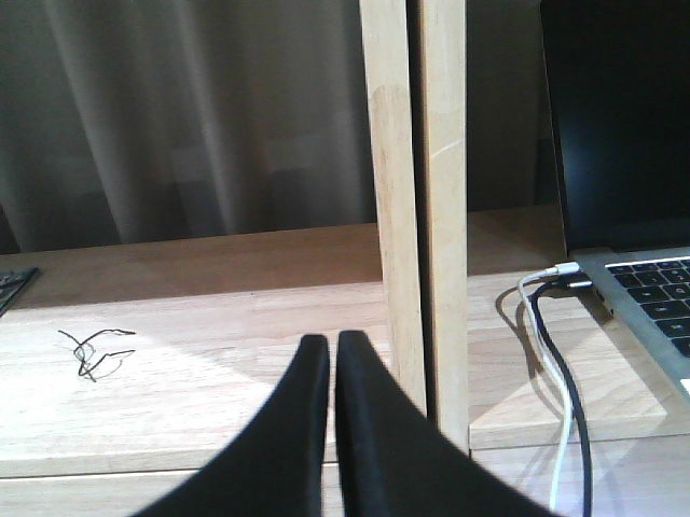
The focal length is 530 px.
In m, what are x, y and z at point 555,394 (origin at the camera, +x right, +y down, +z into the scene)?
(0.138, 0.097, 0.332)

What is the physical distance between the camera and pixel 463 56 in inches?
8.82

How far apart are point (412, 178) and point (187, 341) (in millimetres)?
259

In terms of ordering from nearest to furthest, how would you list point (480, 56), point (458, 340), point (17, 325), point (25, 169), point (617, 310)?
point (458, 340)
point (617, 310)
point (17, 325)
point (480, 56)
point (25, 169)

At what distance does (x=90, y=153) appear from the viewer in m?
0.65

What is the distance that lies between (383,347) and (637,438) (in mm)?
161

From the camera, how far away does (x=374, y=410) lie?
8.4 cm

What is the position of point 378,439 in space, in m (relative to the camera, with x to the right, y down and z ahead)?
(0.007, 0.029, 0.076)

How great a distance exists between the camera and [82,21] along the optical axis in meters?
0.58

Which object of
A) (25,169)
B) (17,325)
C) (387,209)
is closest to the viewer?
(387,209)

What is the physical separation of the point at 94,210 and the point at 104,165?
6.5 cm

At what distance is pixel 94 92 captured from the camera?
61.2 centimetres

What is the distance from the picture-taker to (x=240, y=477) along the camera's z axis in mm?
67

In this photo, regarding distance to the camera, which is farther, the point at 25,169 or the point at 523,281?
the point at 25,169

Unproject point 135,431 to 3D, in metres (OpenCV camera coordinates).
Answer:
(-0.125, 0.124, 0.345)

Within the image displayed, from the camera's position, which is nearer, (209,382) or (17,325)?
(209,382)

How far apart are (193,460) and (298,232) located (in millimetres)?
307

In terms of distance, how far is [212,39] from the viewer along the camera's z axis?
58.6 centimetres

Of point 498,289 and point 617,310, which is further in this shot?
point 498,289

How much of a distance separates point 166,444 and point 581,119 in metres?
0.41

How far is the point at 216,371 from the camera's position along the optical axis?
388mm

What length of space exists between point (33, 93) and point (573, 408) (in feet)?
2.07

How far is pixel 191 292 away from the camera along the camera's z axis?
19.57 inches
